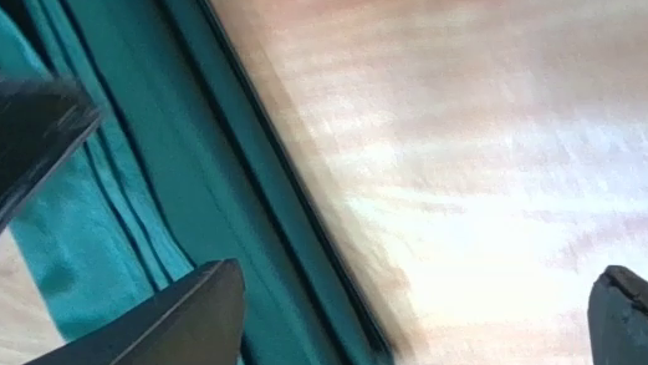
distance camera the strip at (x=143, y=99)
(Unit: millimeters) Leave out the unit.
286
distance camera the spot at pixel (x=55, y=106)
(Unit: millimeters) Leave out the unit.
175
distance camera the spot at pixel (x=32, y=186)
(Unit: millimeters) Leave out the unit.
173
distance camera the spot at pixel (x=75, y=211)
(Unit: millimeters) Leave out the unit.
337
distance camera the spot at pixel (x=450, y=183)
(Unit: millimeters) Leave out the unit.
216
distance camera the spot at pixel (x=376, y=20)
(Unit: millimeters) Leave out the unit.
212
